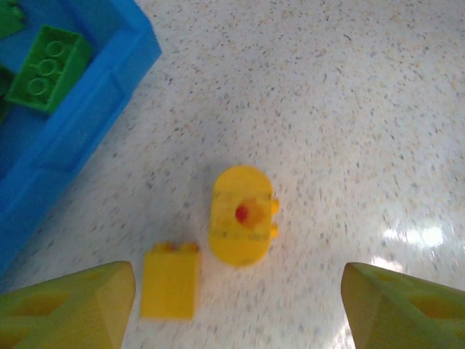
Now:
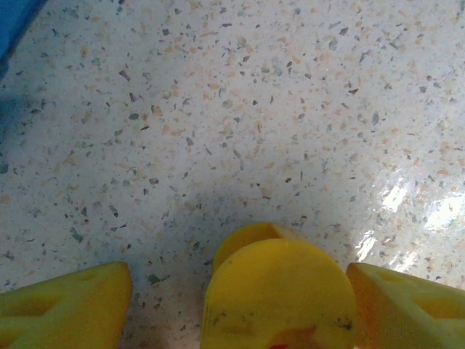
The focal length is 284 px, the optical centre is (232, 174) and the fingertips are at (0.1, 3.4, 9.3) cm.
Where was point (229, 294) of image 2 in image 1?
[222, 185]
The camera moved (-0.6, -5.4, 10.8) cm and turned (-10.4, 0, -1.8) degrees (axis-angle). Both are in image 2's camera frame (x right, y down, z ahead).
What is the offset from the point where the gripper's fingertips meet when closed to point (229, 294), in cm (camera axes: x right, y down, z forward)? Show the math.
Same point in image 1: (222, 185)
Lens distortion: small
Without the rotation = (222, 185) rotated by (10.4, 0, 1.8) degrees = (222, 133)
Parallax in y = 133 - 294 = -161 px
Pixels from centre = 133 - 174 = -41 px
Depth = (focal length * move down - pixels from centre * move ahead) / parallax = (284 * (-5.4) - (-41) * 10.8) / (-161) = (-1533.6 - (-442.8)) / (-161) = -1090.8 / (-161) = 6.8 cm
Right of the camera = (x - centre x) * depth / focal length = (229 - 232) * 6.8 / 284 = -0.1 cm
Down from the camera = (y - centre y) * depth / focal length = (294 - 174) * 6.8 / 284 = 2.9 cm
Offset = (right, down, depth) - fingertips = (-0.1, 2.9, 6.8) - (0.1, 3.4, 9.3) = (-0.2, -0.5, -2.5) cm
Between the fingers? maybe
